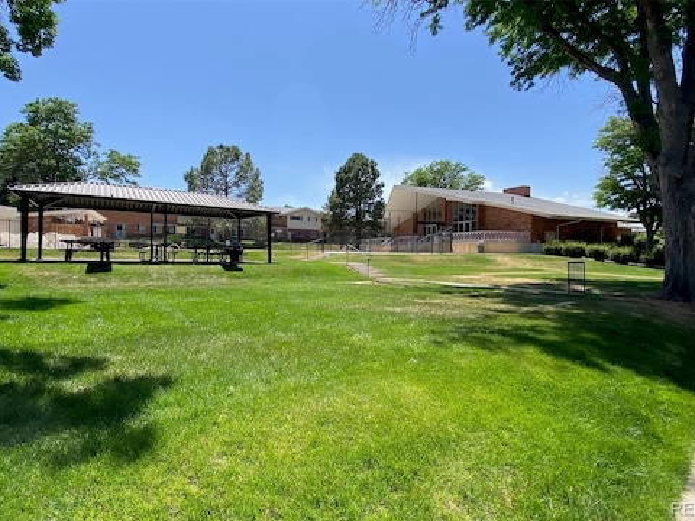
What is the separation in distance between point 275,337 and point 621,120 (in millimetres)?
41410

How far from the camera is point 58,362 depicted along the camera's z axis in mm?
4217

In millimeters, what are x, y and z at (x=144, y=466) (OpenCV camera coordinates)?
(-1218, 1233, 2628)

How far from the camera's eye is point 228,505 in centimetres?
244

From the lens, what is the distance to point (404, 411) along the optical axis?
3756 millimetres

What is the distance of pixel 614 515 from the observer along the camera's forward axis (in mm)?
2966

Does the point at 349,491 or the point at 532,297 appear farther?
the point at 532,297

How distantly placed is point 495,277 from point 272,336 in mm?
14982

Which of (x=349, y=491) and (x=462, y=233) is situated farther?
(x=462, y=233)

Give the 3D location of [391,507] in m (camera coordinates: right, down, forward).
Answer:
(0.24, 1.41, 2.67)

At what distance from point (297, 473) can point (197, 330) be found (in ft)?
12.0

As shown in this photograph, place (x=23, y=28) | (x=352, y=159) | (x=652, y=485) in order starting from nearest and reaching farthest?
1. (x=652, y=485)
2. (x=23, y=28)
3. (x=352, y=159)

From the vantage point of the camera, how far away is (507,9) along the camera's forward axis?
12.0 metres

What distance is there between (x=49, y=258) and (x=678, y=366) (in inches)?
784

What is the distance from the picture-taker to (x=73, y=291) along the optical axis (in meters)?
9.46

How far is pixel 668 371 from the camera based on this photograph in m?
6.30

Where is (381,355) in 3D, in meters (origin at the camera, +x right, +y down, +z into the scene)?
(0.37, 1.07, 5.26)

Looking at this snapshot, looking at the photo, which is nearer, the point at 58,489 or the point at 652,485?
the point at 58,489

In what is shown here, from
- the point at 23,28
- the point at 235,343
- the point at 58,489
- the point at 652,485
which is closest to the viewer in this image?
the point at 58,489

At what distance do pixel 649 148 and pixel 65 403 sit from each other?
570 inches

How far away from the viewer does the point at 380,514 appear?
2586mm

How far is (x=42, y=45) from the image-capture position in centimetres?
1180

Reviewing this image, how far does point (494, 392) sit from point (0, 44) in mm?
14439
